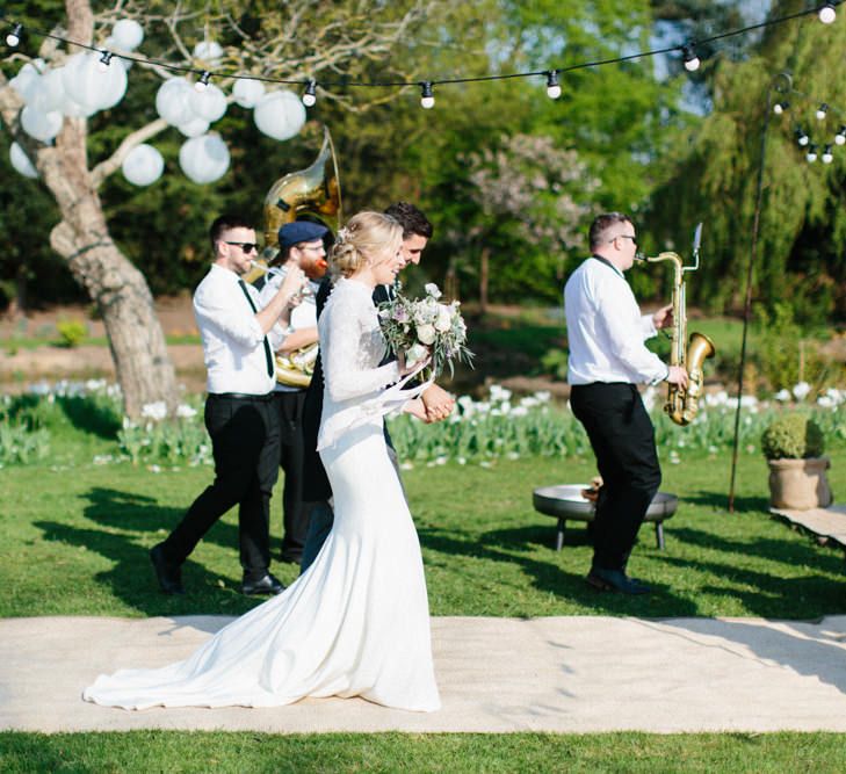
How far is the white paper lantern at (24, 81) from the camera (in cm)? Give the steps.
Endpoints: (39, 61), (19, 96)
Physical size ≈ 37.8 cm
Apparent size = √((39 - 19)² + (96 - 61)²) = 40 px
Focal length ≈ 1160 px
Distance = focal length · physical size / apparent size = 1160 · 37.8 / 40 = 1096.2 cm
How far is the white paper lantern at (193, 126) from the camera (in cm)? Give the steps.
Endpoints: (182, 134), (209, 122)
Physical size ≈ 28.4 cm
Apparent size = √((209 - 182)² + (134 - 122)²) = 30 px
Distance = focal length · physical size / apparent size = 1160 · 28.4 / 30 = 1098.1 cm
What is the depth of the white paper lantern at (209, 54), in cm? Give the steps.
Endpoints: (192, 52), (223, 52)
Physical size ≈ 32.2 cm
Apparent size = 223 - 192 = 31 px
Distance = focal length · physical size / apparent size = 1160 · 32.2 / 31 = 1204.9 cm
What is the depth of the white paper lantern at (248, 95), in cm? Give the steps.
Endpoints: (231, 92), (265, 92)
Physical size ≈ 32.9 cm
Apparent size = 265 - 231 = 34 px
Distance = focal length · physical size / apparent size = 1160 · 32.9 / 34 = 1122.5 cm
